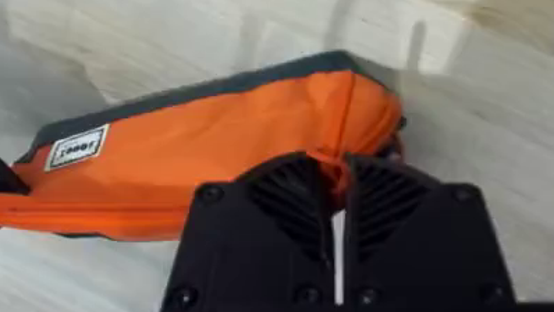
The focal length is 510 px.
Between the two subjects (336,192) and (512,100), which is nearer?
(336,192)

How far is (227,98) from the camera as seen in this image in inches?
11.09

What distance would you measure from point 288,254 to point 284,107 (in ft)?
0.353

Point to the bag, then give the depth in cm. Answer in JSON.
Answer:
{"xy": [205, 145], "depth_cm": 25.8}

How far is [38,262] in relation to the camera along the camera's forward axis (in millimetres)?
423

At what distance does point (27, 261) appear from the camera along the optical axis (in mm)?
427

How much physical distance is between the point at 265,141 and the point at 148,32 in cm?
13.7

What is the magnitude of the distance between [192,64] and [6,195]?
120 mm

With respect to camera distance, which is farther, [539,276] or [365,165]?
[539,276]

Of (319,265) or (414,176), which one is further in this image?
(414,176)

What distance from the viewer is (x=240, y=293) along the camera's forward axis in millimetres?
134

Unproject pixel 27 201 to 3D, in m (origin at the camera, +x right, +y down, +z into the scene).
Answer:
(-0.123, 0.022, 0.270)

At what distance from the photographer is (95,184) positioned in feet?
0.917

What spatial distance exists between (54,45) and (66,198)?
0.121m

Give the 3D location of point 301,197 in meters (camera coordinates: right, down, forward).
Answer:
(0.008, 0.014, 0.172)

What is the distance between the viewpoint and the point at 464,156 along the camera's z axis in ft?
0.930

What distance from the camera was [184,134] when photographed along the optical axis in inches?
10.86

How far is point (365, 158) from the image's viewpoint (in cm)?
18.0
